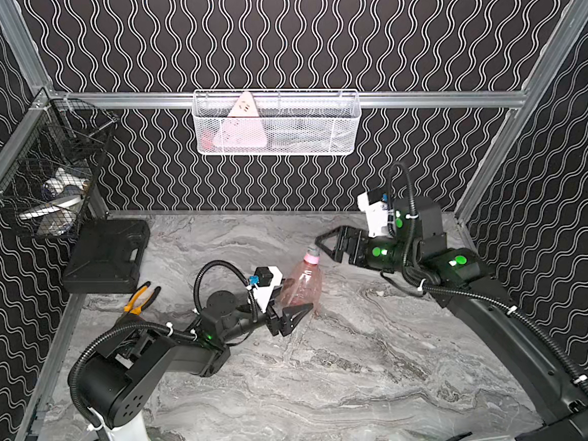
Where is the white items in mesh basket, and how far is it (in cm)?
(57, 213), 75.2 cm
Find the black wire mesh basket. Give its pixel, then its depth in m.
(44, 190), 0.860 m
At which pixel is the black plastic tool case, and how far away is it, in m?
(104, 255), 1.058 m
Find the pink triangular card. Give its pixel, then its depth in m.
(243, 127), 0.899 m
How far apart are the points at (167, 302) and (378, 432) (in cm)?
60.4
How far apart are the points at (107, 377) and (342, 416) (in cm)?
56.2
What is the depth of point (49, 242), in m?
0.980
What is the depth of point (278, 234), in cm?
117.6
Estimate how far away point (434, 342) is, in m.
0.952
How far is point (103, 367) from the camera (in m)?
0.496
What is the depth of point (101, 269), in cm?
101.7
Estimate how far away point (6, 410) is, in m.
0.823
